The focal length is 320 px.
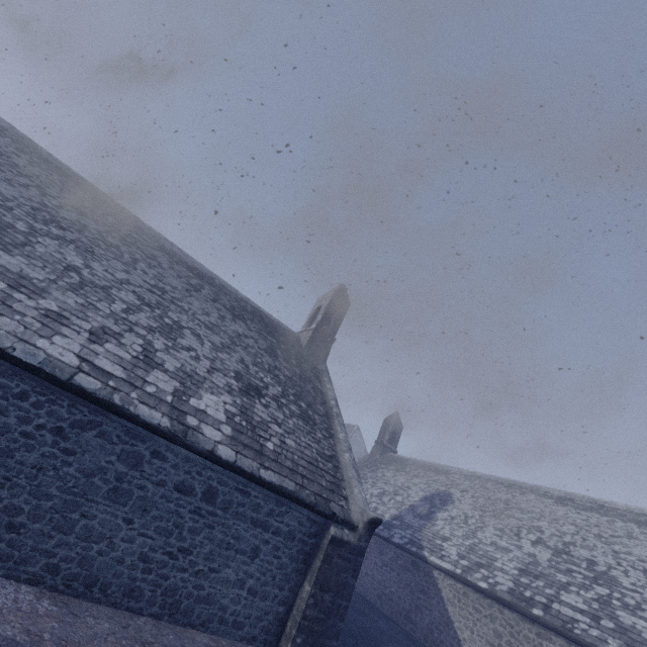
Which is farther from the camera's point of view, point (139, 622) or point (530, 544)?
point (530, 544)

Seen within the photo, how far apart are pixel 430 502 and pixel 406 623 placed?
6629 millimetres

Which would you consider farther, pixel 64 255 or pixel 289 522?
pixel 64 255

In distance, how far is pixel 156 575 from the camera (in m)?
6.11

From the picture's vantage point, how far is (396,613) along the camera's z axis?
14984 mm

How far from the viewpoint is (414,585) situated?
49.5ft

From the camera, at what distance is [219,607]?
6586mm

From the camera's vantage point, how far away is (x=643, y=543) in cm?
1373

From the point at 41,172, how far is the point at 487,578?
22.5 metres

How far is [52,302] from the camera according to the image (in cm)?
682

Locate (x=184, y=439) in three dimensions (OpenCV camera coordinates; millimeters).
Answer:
(-2840, 2365, 6609)

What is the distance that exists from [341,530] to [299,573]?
132 cm

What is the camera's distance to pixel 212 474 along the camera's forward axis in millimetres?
6957

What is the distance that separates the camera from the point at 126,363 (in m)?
7.04

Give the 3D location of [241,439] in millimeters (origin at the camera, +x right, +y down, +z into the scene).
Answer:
(-1986, 2790, 7797)

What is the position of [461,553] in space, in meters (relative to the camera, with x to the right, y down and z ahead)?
(6.44, 10.74, 15.10)

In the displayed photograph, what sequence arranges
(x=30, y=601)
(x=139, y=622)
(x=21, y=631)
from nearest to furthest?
(x=21, y=631), (x=30, y=601), (x=139, y=622)

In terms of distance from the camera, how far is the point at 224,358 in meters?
9.88

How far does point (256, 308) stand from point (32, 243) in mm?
8168

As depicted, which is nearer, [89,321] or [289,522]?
[89,321]

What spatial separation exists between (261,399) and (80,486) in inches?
182

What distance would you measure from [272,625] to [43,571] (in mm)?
4630

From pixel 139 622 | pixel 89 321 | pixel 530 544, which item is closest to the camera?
pixel 139 622
